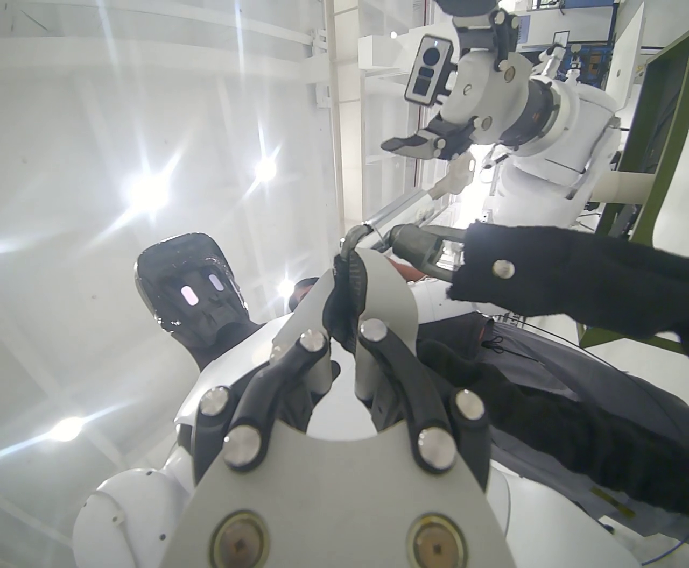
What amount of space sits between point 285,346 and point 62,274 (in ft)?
13.669

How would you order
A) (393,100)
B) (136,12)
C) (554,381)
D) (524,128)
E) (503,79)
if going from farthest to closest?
(393,100) > (136,12) > (554,381) > (524,128) > (503,79)

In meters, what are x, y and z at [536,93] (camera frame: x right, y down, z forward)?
(0.168, -0.157, 0.210)

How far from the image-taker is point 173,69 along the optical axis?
10.206 feet

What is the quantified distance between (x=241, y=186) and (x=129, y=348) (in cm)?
273.4

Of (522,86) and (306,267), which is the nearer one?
(522,86)

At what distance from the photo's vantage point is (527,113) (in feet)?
0.715

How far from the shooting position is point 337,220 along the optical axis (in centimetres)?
537.2

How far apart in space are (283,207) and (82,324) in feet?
10.395

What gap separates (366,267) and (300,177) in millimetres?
4839

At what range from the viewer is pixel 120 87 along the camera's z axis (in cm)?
281.1

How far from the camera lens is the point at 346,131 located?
478.1 cm

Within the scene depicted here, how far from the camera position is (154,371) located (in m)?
3.486

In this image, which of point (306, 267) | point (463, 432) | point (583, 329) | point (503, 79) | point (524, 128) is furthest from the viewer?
point (306, 267)

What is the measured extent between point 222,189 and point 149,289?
3839 millimetres

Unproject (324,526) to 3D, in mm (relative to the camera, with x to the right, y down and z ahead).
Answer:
(-4, 47, 45)

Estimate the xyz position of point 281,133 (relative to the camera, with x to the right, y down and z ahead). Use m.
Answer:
(-1.031, -2.335, 4.209)

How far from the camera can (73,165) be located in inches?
105.02

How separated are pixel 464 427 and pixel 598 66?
6.499 m

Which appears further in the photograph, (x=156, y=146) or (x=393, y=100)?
(x=393, y=100)

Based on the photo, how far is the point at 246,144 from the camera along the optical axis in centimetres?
386.7

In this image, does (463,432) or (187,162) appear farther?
(187,162)

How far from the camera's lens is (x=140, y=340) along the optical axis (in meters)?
3.343
